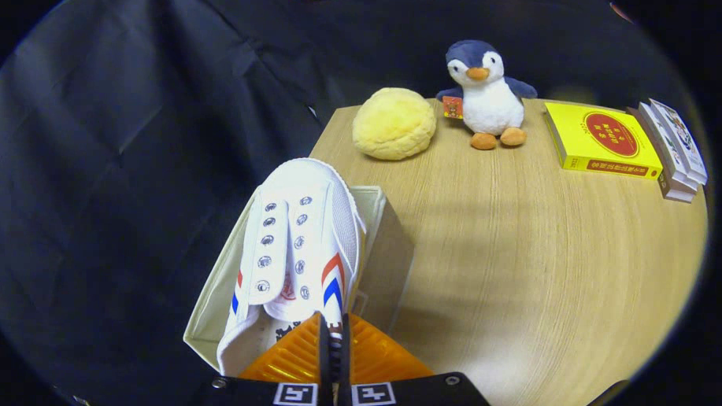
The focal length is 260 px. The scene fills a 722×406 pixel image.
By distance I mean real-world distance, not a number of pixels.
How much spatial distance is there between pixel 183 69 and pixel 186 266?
75.7cm

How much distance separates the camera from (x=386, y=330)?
313mm

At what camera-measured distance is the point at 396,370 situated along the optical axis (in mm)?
81

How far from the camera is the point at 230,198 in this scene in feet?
2.674

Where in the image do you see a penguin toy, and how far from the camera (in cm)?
[487, 97], 37.9 cm

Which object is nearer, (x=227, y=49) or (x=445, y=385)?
(x=445, y=385)

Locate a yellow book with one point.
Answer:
(601, 139)

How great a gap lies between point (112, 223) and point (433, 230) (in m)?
0.843

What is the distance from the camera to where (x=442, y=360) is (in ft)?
0.873

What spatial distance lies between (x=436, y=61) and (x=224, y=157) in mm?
742

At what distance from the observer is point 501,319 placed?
27.2 centimetres

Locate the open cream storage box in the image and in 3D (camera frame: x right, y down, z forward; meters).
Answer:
(391, 251), at (0.036, 0.063, 0.287)

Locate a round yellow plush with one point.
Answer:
(394, 123)

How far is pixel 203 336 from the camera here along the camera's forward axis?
9.10 inches

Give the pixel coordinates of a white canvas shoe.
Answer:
[299,231]

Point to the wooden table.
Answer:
(531, 271)

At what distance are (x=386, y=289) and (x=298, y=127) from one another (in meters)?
0.841

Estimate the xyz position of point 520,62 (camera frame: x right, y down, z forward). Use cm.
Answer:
(39.2, -38.1, 43.3)

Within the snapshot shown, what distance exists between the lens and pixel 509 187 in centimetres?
38.5

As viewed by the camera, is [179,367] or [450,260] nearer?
[450,260]

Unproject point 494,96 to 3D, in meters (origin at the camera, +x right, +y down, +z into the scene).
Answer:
(0.238, -0.212, 0.372)

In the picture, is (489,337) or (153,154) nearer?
(489,337)

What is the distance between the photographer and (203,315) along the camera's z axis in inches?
9.48
